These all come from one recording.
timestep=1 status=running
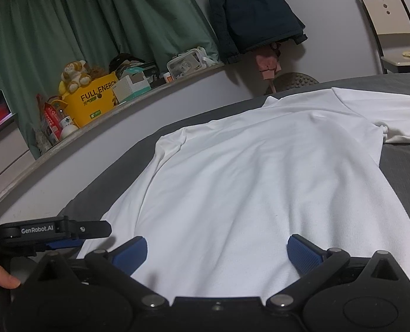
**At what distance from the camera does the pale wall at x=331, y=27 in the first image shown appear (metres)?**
1.18

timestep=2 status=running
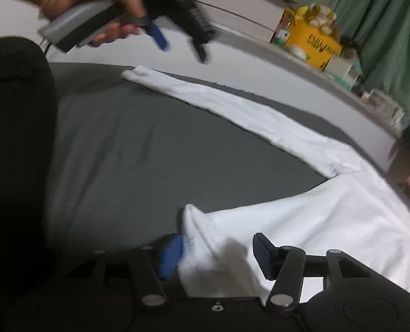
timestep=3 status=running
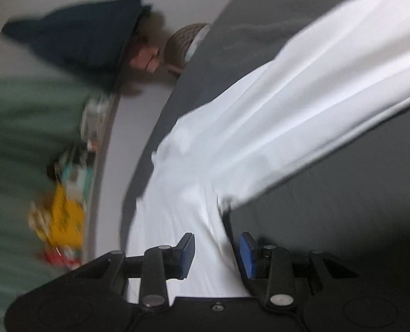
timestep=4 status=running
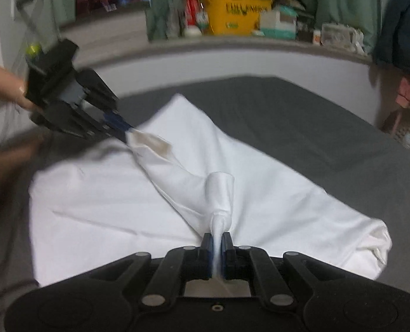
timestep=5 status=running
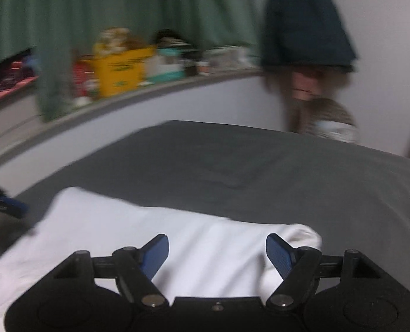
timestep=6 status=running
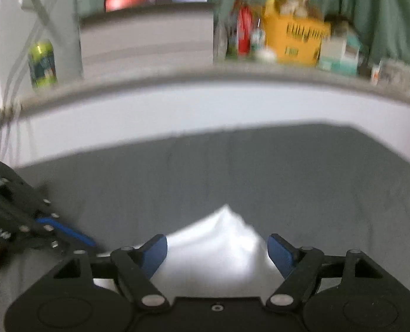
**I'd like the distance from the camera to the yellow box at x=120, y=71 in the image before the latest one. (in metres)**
1.04

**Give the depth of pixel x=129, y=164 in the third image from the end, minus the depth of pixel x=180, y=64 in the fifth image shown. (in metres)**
-0.83

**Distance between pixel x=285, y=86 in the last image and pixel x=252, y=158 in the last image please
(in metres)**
0.25

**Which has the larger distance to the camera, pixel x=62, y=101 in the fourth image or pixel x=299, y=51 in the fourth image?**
pixel x=299, y=51 in the fourth image

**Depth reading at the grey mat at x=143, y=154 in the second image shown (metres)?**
0.23

